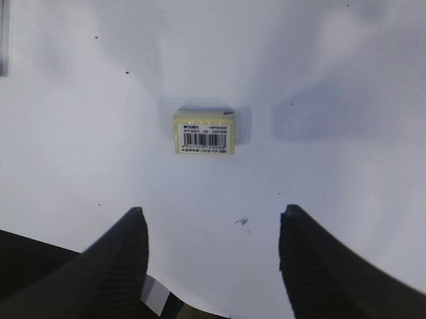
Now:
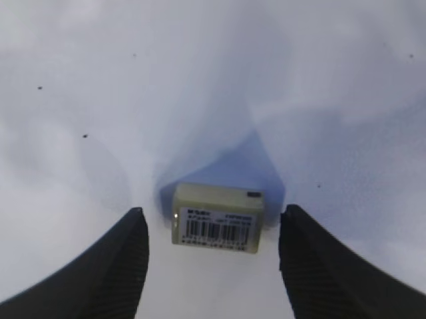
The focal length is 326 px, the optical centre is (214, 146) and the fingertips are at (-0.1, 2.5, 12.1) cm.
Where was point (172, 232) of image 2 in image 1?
[174, 144]
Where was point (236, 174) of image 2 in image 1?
[217, 99]
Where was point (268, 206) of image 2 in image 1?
[238, 120]
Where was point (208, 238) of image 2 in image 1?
[199, 145]
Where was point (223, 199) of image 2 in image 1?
[208, 116]
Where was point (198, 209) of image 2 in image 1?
[190, 124]
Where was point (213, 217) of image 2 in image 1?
[201, 129]
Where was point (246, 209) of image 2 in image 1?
[223, 122]
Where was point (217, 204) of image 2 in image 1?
[203, 120]
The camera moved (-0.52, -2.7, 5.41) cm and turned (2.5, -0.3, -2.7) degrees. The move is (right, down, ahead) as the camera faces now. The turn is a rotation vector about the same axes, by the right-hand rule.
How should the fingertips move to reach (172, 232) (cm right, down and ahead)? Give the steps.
Same point in image 1: (174, 144)
Lens distortion: small
With the camera's turn undone = (174, 144) rotated by (-2.5, 0.3, 2.7) degrees = (176, 156)
Disparity in y = 156 - 232 = -76 px
Pixels from centre = 156 - 146 = 10 px
Depth = (focal length * move down - pixels from centre * move ahead) / disparity = (326 * (-2.7) - 10 * 5.41) / (-76) = (-880.2 - 54.1) / (-76) = -934.3 / (-76) = 12.3 cm
Right of the camera = (x - centre x) * depth / focal length = (172 - 214) * 12.3 / 326 = -1.6 cm
Down from the camera = (y - centre y) * depth / focal length = (232 - 146) * 12.3 / 326 = 3.2 cm
From the fingertips = (right, down, depth) - fingertips = (-1.6, 3.2, 12.3) - (-0.1, 2.5, 12.1) = (-1.5, 0.7, 0.2) cm
Between the fingers? yes
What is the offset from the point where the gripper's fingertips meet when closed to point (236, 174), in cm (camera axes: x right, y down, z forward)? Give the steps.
Same point in image 1: (217, 99)
Lens distortion: small
With the camera's turn undone = (217, 99) rotated by (-2.5, 0.3, 2.7) degrees = (221, 114)
Disparity in y = 114 - 174 = -60 px
Pixels from centre = 114 - 146 = -32 px
Depth = (focal length * move down - pixels from centre * move ahead) / disparity = (326 * (-2.7) - (-32) * 5.41) / (-60) = (-880.2 - (-173.12)) / (-60) = -707.08 / (-60) = 11.8 cm
Right of the camera = (x - centre x) * depth / focal length = (236 - 214) * 11.8 / 326 = 0.8 cm
Down from the camera = (y - centre y) * depth / focal length = (174 - 146) * 11.8 / 326 = 1.0 cm
From the fingertips = (right, down, depth) - fingertips = (0.8, 1.0, 11.8) - (-0.1, 2.5, 12.1) = (0.9, -1.5, -0.3) cm
Between the fingers? maybe
